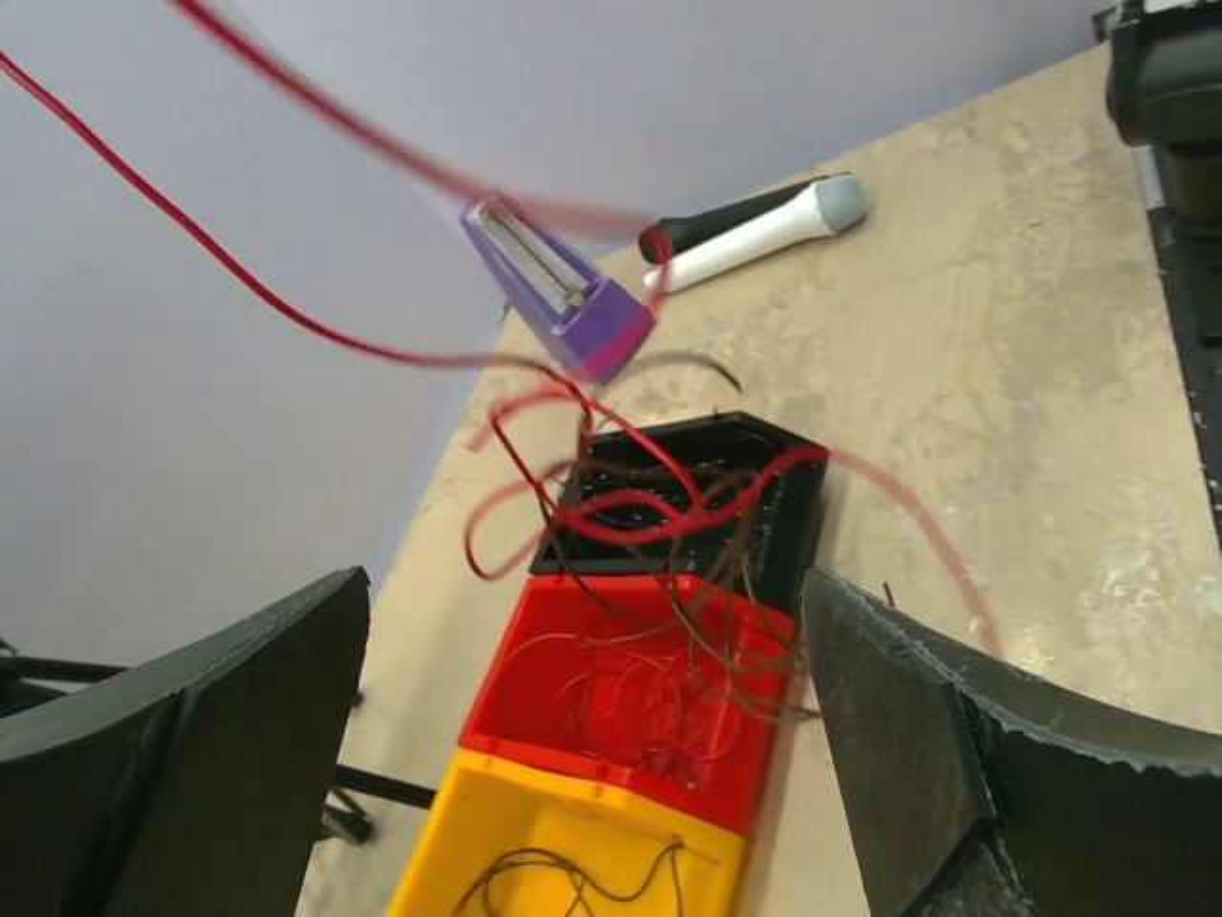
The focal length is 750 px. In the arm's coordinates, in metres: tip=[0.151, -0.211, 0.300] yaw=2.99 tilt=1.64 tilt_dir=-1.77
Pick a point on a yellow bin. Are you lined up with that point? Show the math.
Yellow bin: pixel (499, 807)
Spot straight below the gripper: below the image
Gap right in the image: about -0.266 m
Gap up in the image: about 0.101 m
Image right, in the arm's axes = (cos(yaw), sin(yaw)) = (cos(2.99), sin(2.99)) = (-0.989, 0.151)
Image up, in the arm's axes = (-sin(yaw), cos(yaw)) = (-0.151, -0.989)
Move = gap right * image right + gap up * image up = -0.266 * (-0.989, 0.151) + 0.101 * (-0.151, -0.989) = (0.248, -0.140) m
Goal = tip + move = (0.151, -0.211) + (0.248, -0.140) = (0.399, -0.351) m
Distance to move = sqrt(0.248^2 + (-0.140)^2) = 0.285 m
Lined up (within 0.02 m)? 0.285 >= 0.02, so no
